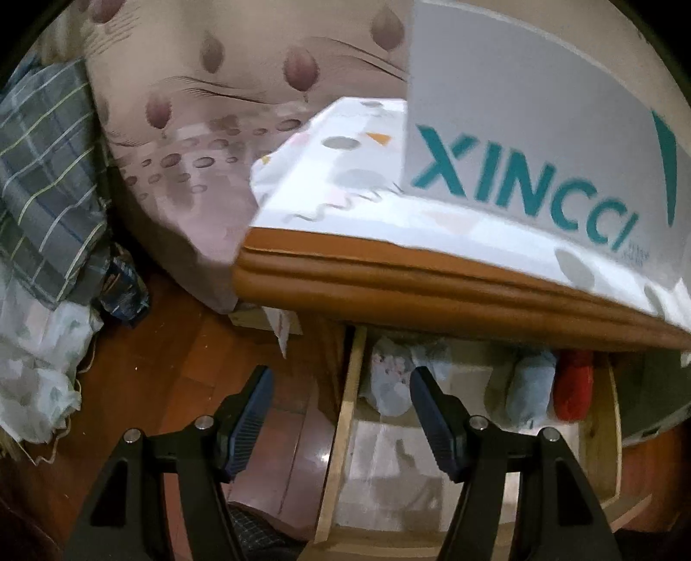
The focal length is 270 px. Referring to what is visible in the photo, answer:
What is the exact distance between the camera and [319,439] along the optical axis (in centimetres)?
48.5

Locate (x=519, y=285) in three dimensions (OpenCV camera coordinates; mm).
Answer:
(82, -5, 102)

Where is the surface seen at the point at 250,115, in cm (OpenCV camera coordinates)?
(-15.8, -31.5, 36.1)

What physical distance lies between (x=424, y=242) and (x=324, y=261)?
0.05 metres

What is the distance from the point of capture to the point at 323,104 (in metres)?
0.37

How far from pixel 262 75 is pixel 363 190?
1.219 ft

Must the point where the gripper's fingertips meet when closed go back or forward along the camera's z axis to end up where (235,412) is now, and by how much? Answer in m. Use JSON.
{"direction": "back", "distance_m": 0.051}

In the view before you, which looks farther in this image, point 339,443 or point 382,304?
point 339,443

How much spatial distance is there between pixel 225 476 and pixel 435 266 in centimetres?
11.1

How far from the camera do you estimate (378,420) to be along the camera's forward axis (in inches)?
10.65

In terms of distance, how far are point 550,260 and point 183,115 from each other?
1.842 feet

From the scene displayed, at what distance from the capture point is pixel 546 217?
119 mm

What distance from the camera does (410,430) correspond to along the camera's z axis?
26.3 centimetres

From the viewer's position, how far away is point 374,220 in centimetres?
12.5

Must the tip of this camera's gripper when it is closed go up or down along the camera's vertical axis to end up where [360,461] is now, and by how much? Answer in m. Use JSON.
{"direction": "down", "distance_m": 0.141}

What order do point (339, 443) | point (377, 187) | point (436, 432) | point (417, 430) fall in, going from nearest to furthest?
point (436, 432) < point (377, 187) < point (339, 443) < point (417, 430)

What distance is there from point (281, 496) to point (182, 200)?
0.63m

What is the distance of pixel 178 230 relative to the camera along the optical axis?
0.46 meters

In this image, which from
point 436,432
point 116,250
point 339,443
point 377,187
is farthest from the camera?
point 116,250

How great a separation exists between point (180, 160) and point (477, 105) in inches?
20.52

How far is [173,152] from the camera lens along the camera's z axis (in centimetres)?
38.6

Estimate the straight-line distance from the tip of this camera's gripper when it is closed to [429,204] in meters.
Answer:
0.10

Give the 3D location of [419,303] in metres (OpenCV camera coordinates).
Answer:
(0.034, 0.003, 0.112)

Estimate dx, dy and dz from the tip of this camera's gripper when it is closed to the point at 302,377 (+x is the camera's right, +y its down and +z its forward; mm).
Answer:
(-87, 145, 441)

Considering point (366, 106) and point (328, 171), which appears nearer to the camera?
point (328, 171)

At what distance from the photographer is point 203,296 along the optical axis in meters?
0.60

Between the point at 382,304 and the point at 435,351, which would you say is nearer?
the point at 382,304
